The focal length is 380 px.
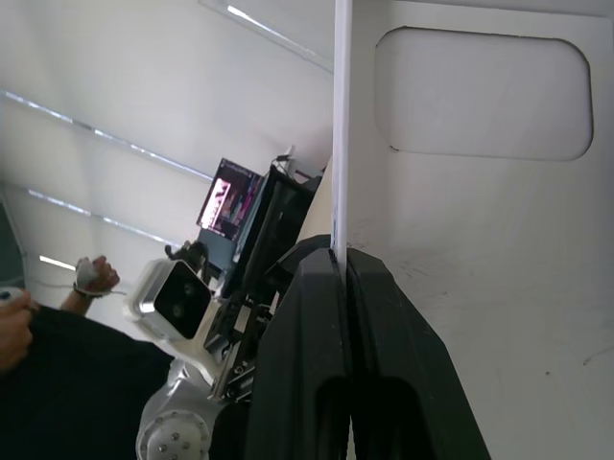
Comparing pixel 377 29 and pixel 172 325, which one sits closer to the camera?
pixel 377 29

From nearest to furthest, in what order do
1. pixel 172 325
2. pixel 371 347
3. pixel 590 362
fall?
pixel 371 347 < pixel 590 362 < pixel 172 325

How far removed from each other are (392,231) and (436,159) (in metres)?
0.031

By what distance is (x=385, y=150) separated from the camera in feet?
0.410

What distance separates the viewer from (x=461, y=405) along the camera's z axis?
5.9 centimetres

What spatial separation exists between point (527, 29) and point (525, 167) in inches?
2.01

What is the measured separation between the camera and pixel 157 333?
0.234 metres

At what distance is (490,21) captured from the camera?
0.439ft

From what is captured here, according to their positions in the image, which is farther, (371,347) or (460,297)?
(460,297)

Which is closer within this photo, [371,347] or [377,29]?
[371,347]

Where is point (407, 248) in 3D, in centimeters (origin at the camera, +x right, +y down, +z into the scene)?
(3.3, 0.6, 11.8)

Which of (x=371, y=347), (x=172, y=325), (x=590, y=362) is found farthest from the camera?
(x=172, y=325)

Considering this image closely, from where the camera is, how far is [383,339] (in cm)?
6.3

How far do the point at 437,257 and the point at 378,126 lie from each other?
0.048 metres

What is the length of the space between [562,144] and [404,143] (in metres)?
0.061

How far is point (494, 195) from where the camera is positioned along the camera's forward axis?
0.414 ft

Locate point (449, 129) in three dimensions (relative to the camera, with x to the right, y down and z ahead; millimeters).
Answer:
(51, -34, 131)

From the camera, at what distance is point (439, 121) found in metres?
0.131

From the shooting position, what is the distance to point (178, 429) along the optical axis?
28.3 cm

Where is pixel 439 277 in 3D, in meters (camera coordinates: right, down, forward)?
(0.042, 0.015, 0.117)

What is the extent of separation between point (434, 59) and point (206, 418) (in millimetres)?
287

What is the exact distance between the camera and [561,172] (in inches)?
5.24
